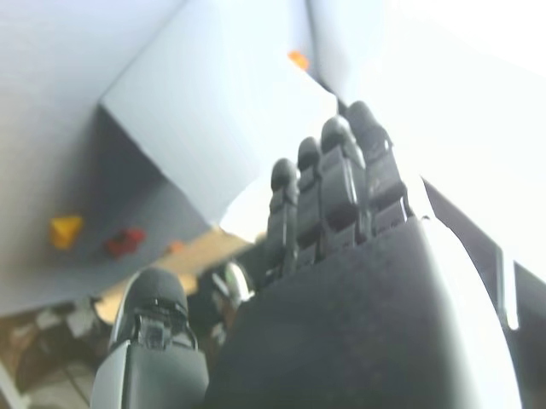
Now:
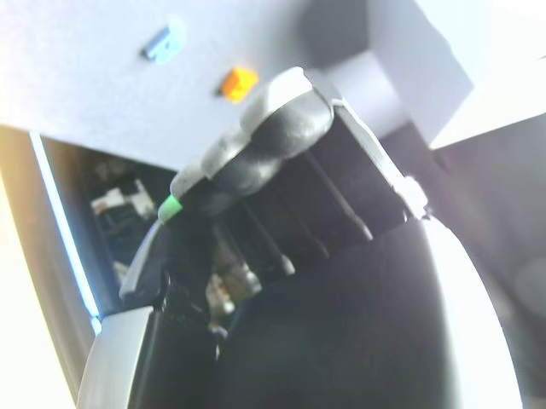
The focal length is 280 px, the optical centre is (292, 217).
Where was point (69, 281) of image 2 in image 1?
out of view
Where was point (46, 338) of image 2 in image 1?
out of view
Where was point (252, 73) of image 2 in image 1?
[75, 217]
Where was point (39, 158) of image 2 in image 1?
out of view
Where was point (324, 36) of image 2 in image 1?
[136, 166]
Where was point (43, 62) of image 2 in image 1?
out of view
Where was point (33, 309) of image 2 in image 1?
out of view
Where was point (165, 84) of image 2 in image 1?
out of view
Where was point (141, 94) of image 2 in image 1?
out of view
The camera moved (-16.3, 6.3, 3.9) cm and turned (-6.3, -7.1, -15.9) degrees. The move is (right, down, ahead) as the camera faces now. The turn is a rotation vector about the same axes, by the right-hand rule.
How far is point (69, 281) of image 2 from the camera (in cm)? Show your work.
In image 1: out of view, so can't triangulate
Estimated depth ≈ 45.4 cm
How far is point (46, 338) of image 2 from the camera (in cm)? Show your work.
In image 1: out of view, so can't triangulate
Estimated depth ≈ 39.4 cm
